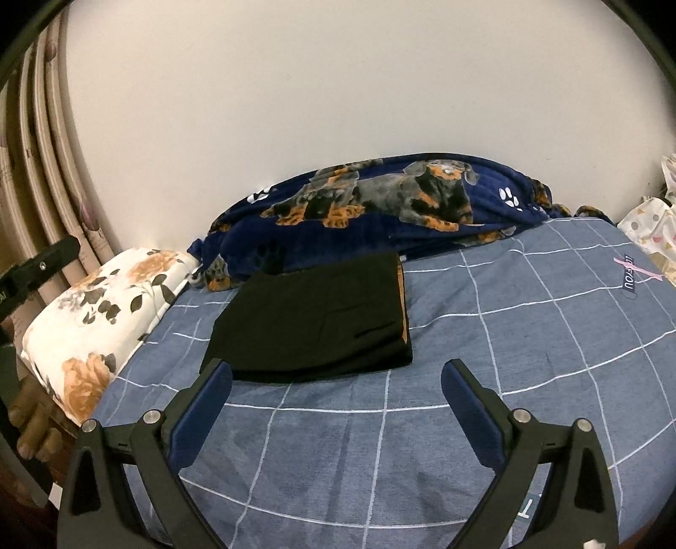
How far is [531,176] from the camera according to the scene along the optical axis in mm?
471

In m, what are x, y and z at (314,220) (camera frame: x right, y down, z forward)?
(-0.042, -0.123, 0.473)

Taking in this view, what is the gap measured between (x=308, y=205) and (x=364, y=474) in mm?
457

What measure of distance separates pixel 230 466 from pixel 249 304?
0.266 meters

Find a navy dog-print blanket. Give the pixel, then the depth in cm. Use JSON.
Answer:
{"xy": [380, 207], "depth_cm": 43.1}

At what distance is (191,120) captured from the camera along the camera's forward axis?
517mm

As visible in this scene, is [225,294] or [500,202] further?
[225,294]

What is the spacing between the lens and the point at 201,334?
445 mm

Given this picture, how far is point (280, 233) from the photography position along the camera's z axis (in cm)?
48.9

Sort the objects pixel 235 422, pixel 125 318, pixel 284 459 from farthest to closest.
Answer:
pixel 125 318 → pixel 235 422 → pixel 284 459

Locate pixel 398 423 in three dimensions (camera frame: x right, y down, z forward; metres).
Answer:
(0.062, 0.137, 0.232)

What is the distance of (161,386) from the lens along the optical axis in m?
0.350

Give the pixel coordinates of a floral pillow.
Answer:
[102,312]

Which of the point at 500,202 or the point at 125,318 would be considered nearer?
the point at 500,202

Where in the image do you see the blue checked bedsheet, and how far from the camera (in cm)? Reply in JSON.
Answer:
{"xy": [486, 359], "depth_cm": 25.5}

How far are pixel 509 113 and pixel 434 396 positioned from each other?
24.36 inches

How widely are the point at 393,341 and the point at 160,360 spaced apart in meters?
0.428

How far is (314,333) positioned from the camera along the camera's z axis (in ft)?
1.104

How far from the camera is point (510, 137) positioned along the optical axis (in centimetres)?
43.5

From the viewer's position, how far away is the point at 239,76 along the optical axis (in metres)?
0.445
